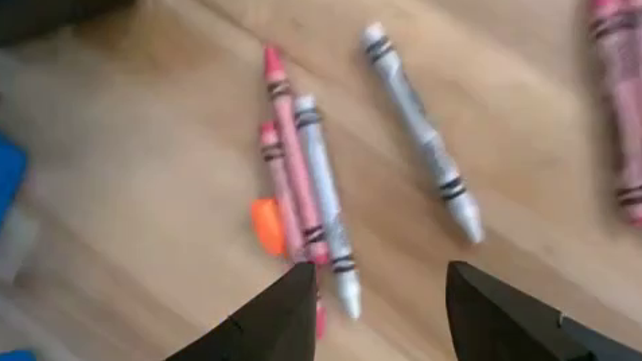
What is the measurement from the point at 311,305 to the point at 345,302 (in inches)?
3.82

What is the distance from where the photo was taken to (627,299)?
15.6cm

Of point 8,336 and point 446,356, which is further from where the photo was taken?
point 8,336

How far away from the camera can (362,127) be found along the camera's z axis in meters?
0.181

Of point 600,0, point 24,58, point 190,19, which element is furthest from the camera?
point 24,58

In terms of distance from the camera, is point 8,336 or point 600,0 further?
point 8,336

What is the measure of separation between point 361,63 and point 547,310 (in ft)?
0.426

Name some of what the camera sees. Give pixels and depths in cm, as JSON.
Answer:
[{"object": "desk", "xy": [514, 72], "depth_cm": 16.5}]

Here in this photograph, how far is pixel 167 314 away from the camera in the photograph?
0.205m

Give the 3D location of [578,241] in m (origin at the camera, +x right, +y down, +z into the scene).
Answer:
(0.099, 0.023, 0.160)

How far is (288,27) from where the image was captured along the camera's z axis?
7.39 inches

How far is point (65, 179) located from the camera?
0.713ft

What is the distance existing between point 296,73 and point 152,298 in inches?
4.87

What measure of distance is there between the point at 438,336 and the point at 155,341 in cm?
13.2

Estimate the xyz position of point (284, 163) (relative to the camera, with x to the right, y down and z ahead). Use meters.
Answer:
(-0.015, -0.007, 0.186)

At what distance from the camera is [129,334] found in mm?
210

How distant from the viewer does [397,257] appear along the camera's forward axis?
7.00 inches

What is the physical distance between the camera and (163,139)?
20.4cm
